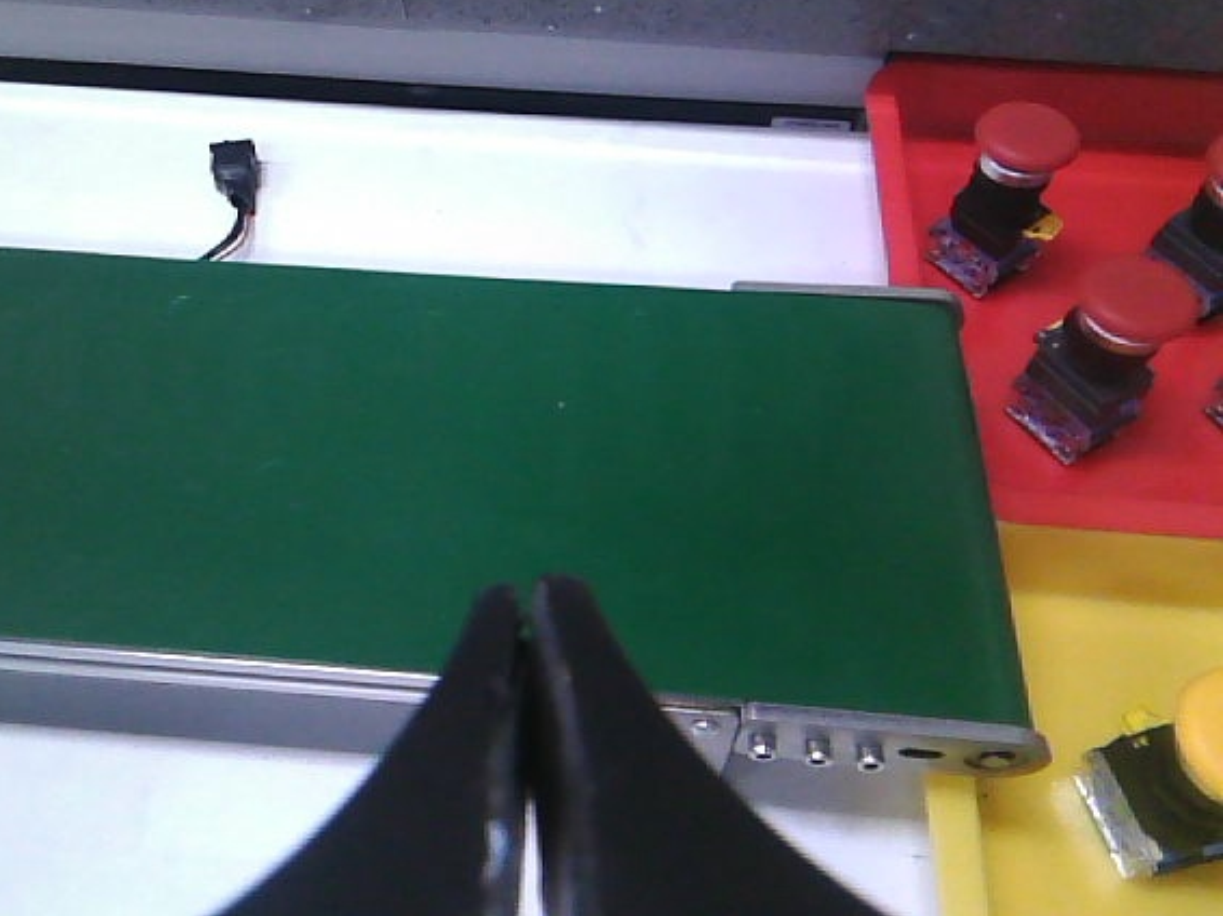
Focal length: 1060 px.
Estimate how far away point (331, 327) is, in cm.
36.8
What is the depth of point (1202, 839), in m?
0.293
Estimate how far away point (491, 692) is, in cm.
8.8
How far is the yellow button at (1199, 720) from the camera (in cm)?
26.0
